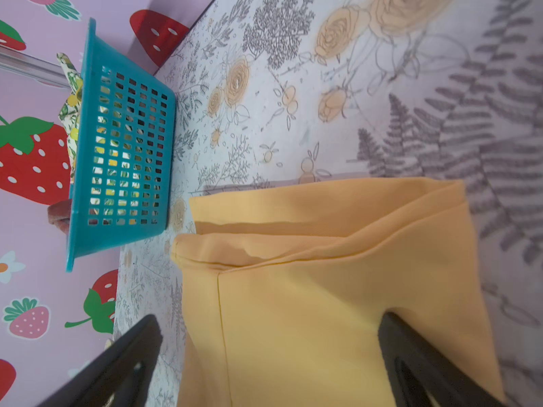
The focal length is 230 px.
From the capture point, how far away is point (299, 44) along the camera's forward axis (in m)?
0.15

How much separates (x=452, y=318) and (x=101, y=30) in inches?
22.30

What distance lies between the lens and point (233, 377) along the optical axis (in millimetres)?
172

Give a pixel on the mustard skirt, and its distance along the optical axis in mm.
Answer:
(336, 299), 112 mm

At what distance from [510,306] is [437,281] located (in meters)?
0.02

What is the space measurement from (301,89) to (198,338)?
0.685ft

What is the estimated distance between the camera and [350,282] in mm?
106

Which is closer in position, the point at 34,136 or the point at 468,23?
the point at 468,23

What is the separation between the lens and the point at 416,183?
0.09 metres

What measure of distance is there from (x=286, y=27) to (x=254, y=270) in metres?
0.16

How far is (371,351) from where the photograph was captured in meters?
0.10

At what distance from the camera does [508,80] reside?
0.08 meters

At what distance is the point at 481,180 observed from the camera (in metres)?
0.08

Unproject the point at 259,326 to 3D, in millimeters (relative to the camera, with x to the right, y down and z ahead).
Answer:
(-8, 75, 151)

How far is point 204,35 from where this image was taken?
0.27 metres

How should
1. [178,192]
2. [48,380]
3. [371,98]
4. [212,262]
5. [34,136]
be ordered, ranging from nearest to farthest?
1. [371,98]
2. [212,262]
3. [178,192]
4. [34,136]
5. [48,380]

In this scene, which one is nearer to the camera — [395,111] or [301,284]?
[395,111]

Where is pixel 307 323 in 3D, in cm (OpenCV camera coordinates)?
(2.0, 6.1, 12.6)
